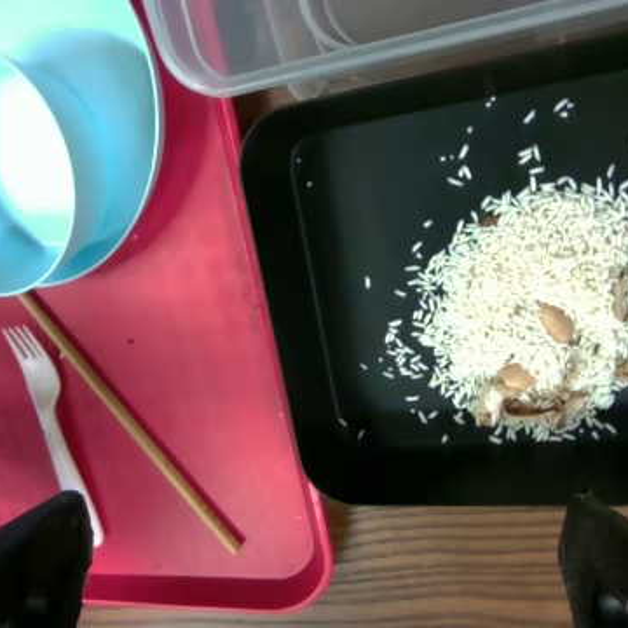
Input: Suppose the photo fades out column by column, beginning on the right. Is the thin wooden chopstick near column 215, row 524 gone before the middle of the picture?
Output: No
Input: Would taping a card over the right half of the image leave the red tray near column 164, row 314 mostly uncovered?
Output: Yes
